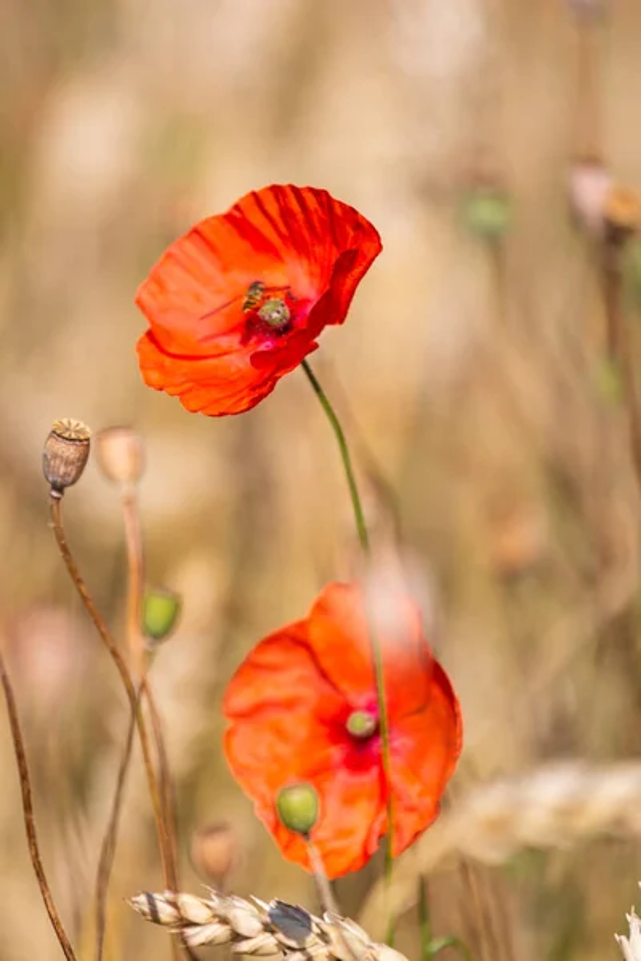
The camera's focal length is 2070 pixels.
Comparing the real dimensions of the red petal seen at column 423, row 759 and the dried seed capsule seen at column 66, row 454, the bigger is the red petal.
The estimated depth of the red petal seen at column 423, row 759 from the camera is 46 centimeters.
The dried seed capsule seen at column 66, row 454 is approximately 1 centimeter in width.
